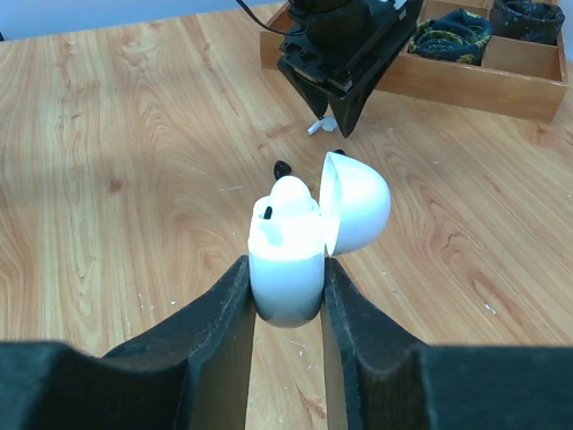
Looking through the camera, pixel (524, 150) is about 44 centimetres away.
Pixel (524, 150) and pixel (255, 220) sit about 41 centimetres from each other.
The estimated depth of pixel (491, 254) from the camera is 35 centimetres.
The distance between the camera and pixel (523, 427) comes out to 3 centimetres.
